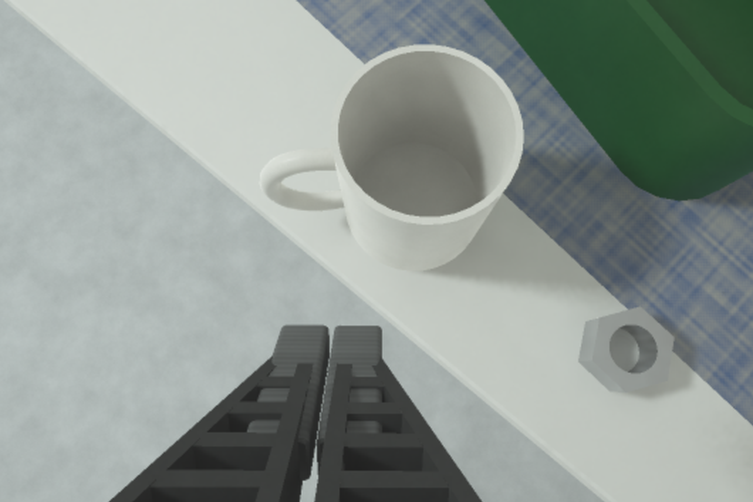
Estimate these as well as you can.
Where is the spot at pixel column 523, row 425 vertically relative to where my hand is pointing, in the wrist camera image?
Move 13.2 cm down.
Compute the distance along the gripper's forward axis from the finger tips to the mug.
About 21.4 cm along the axis.
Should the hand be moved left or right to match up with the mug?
Right, no doubt.
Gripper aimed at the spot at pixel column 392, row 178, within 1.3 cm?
No
